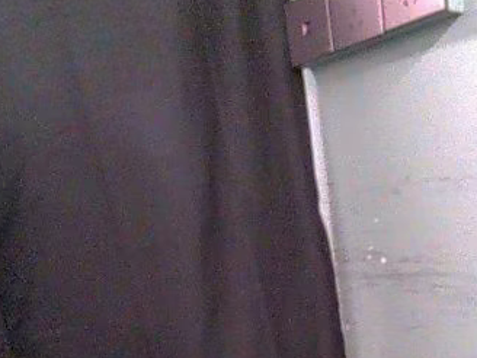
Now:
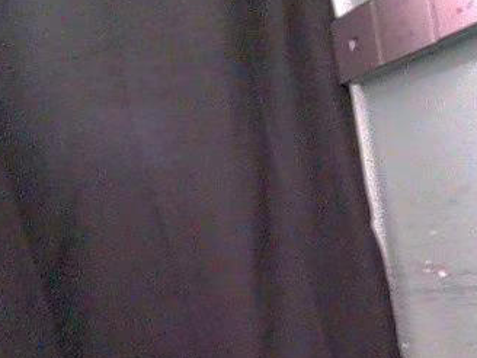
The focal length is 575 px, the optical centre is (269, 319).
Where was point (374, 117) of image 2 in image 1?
[324, 102]
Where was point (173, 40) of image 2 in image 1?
[125, 12]
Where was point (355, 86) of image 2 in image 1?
[306, 70]
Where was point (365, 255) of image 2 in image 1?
[311, 238]
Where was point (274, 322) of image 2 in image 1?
[219, 301]
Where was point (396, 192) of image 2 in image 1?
[343, 178]
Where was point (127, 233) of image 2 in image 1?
[73, 207]
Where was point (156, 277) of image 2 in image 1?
[102, 252]
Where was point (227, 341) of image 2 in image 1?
[172, 318]
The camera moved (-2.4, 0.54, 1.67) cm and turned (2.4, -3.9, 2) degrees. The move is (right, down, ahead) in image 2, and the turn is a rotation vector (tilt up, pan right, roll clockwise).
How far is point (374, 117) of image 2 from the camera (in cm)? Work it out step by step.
In image 1: (324, 102)
Lens distortion: small
Without the rotation = (324, 102) rotated by (-2.4, 3.9, -2) degrees = (356, 125)
Shift in x = 356 − 374 = -18 px
Pixels from centre = 356 − 269 = 87 px
Depth = (focal length × move right − pixels from centre × move ahead) / shift = (575 × (-2.4) − 87 × 1.67) / (-18) = (-1380 − 145.29) / (-18) = -1525.29 / (-18) = 84.7 cm
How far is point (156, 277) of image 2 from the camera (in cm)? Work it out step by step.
In image 1: (102, 252)
Lens distortion: small
Without the rotation = (102, 252) rotated by (-2.4, 3.9, -2) degrees = (142, 282)
Shift in x = 142 − 156 = -14 px
Pixels from centre = 142 − 269 = -127 px
Depth = (focal length × move right − pixels from centre × move ahead) / shift = (575 × (-2.4) − (-127) × 1.67) / (-14) = (-1380 − (-212.09)) / (-14) = -1167.91 / (-14) = 83.4 cm
